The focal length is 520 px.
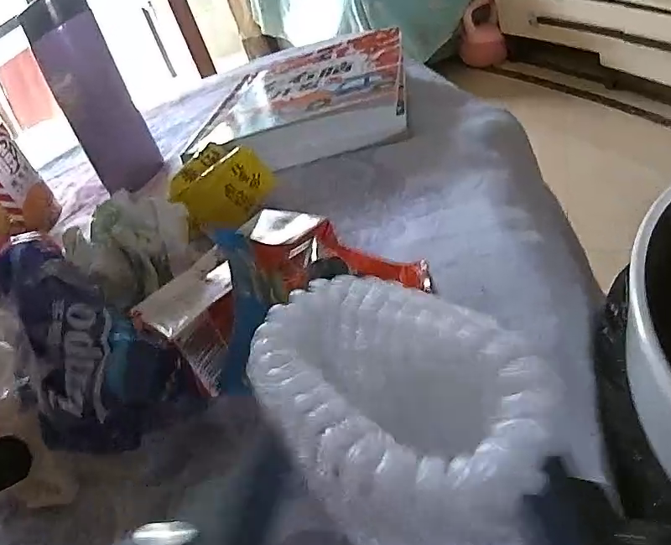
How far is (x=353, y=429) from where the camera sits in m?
0.102

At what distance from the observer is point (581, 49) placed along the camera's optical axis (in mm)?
1307

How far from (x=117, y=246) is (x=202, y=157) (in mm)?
86

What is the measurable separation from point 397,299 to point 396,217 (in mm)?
129

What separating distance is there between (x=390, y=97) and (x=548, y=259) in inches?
6.78

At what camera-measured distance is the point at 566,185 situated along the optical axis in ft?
3.333

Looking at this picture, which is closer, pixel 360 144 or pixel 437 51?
pixel 360 144

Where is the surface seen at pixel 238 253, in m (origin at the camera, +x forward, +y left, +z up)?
(0.177, 0.033, 0.007)

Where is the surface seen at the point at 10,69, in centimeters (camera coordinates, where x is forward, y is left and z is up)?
(260.5, 207.3, 128.3)

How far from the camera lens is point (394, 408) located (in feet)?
0.390

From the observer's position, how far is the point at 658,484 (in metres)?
0.111

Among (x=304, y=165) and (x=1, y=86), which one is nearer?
(x=304, y=165)

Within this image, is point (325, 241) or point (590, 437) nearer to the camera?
point (590, 437)

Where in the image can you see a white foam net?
[398,388]

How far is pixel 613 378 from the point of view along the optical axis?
14.2 cm

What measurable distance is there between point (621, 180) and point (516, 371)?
1.058m

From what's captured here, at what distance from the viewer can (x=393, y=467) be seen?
95 millimetres

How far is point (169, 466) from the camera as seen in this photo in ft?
0.582
